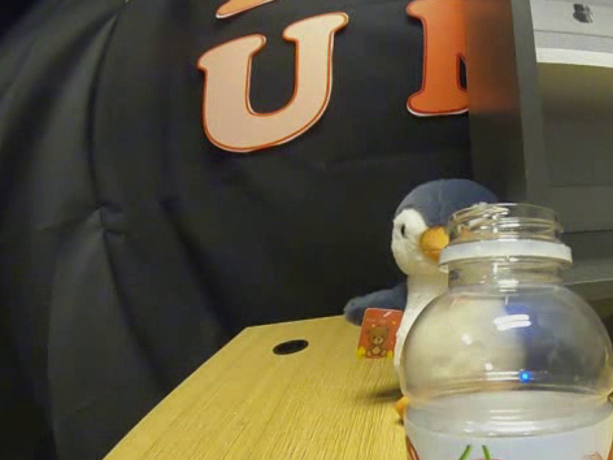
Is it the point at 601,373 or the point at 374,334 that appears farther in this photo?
the point at 374,334

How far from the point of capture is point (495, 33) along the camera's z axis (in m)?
0.323

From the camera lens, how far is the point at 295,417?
0.389 meters

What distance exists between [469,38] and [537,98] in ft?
1.106

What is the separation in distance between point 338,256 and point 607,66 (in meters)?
0.561

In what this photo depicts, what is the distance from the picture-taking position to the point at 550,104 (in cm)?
38.8

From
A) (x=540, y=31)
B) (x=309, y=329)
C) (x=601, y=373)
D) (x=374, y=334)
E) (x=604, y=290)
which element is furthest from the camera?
(x=309, y=329)

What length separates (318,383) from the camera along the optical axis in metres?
0.459

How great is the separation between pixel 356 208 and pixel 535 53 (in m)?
0.479

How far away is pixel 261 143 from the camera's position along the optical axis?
0.772 meters

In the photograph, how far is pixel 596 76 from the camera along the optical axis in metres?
0.267

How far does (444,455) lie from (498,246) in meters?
0.065

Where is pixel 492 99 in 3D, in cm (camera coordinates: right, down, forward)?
(16.3, -15.3, 35.9)

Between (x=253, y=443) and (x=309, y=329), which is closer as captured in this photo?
(x=253, y=443)

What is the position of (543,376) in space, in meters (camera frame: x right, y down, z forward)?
(0.056, 0.040, 0.080)

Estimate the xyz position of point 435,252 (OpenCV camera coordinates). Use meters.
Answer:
(0.100, 0.020, 0.307)

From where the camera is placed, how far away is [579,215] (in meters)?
0.453

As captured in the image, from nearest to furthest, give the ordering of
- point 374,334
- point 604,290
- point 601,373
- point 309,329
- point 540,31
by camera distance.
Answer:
point 601,373, point 604,290, point 374,334, point 540,31, point 309,329

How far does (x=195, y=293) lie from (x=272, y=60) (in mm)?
531

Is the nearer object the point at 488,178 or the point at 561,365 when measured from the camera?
the point at 561,365

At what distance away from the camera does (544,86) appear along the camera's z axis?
32.1cm

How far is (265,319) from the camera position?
0.802m

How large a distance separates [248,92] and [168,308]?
0.499 meters
